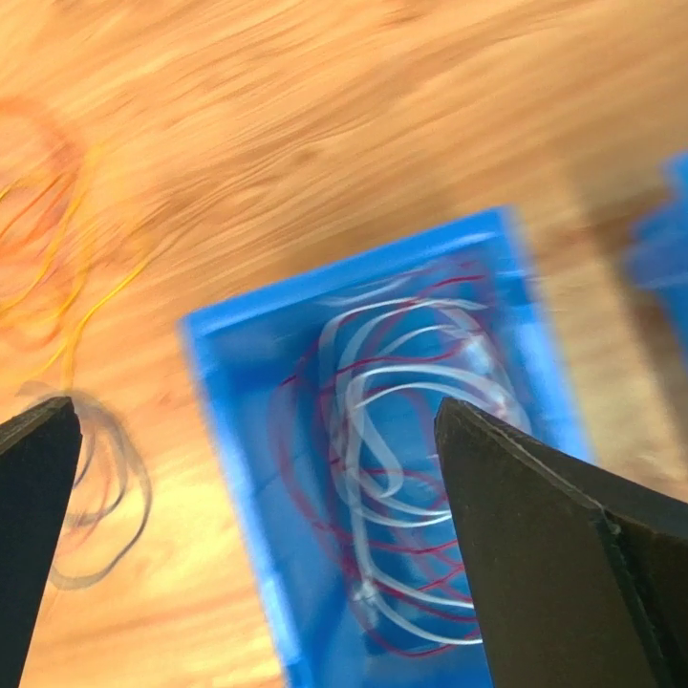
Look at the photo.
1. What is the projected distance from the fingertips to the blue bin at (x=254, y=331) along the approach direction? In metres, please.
0.121
